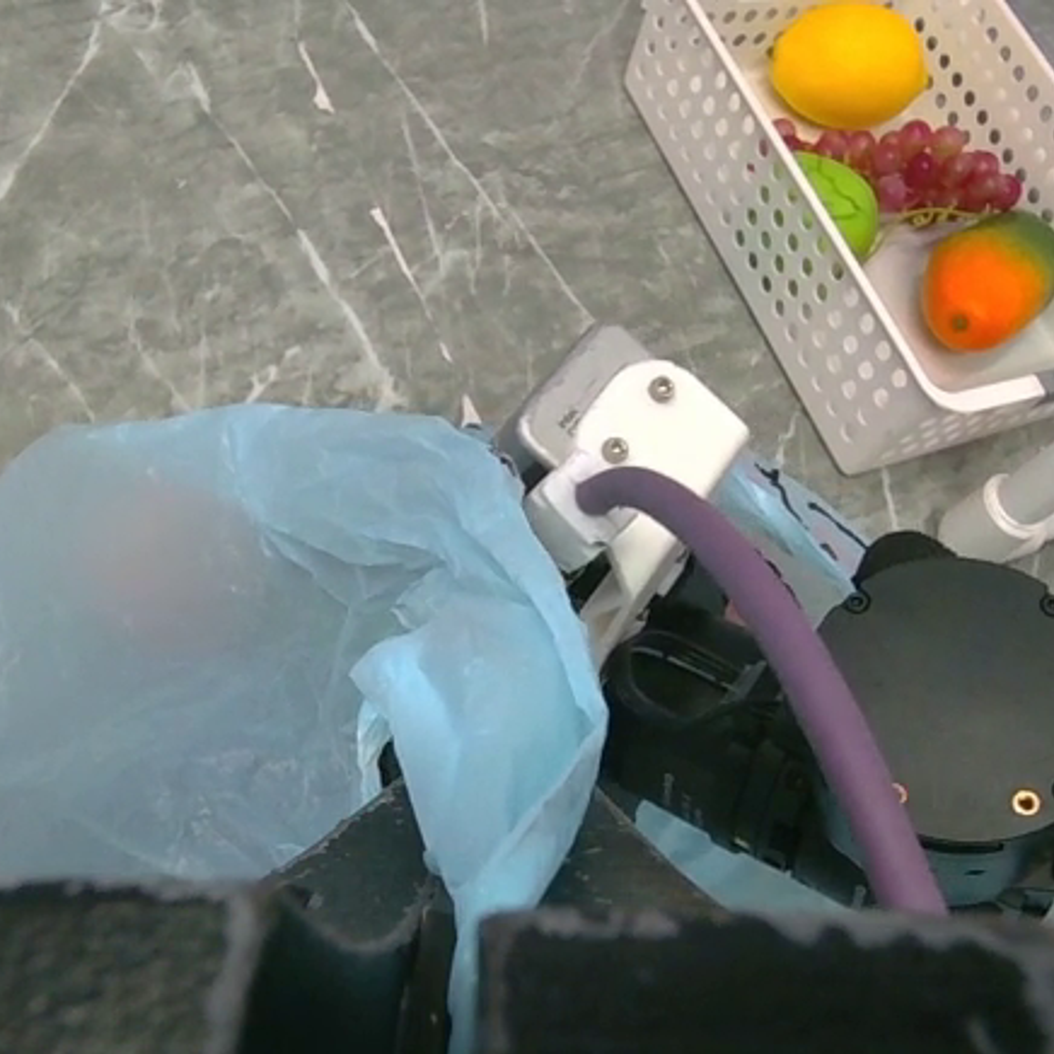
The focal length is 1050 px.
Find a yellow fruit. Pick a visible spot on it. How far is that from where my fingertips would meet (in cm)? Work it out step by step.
Where the fingertips would meet: pixel (515, 709), depth ≈ 14.9 cm
Yellow fruit: pixel (849, 61), depth ≈ 57.6 cm
Forward = object depth − fingertip depth = 57.6 − 14.9 = 42.7 cm
Right of the fingertips ≈ 16.8 cm
Down from the fingertips ≈ -30.9 cm
Distance = √(forward² + right² + down²) = √(42.7² + 16.8² + (-30.9)²) = 55.3 cm
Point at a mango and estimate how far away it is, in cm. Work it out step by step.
Pixel: (987, 279)
Edge pixels: (977, 220), (1008, 342)
Apparent size = √((1008 − 977)² + (342 − 220)²) = 126 px
Physical size ≈ 6.8 cm
Depth = focal length × physical size / apparent size = 1050 × 6.8 / 126 = 56.7 cm
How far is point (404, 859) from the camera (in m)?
0.086
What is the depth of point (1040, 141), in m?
0.587
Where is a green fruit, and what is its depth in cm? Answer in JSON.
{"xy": [842, 206], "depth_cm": 50.4}
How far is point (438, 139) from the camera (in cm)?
53.5
